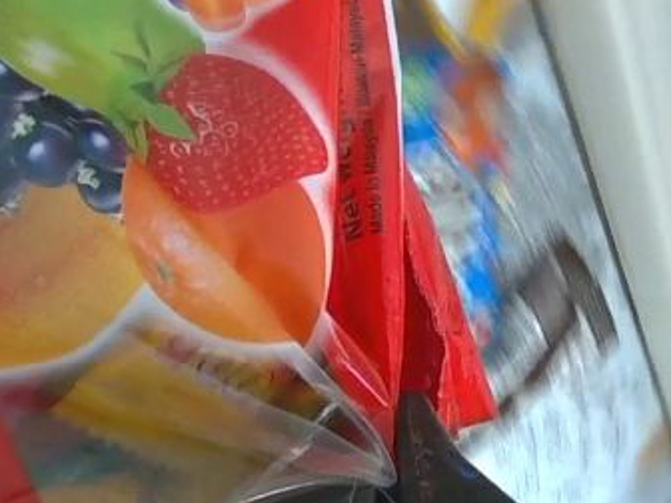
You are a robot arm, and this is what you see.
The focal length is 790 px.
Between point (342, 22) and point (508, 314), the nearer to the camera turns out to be point (342, 22).
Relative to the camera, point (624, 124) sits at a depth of 29 cm.
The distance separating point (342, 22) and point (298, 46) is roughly 1 cm.
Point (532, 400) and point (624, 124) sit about 14 cm from each other.
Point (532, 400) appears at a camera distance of 36 cm.
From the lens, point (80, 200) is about 15 cm away.
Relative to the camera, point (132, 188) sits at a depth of 15 cm.
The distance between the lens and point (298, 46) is 15 cm.
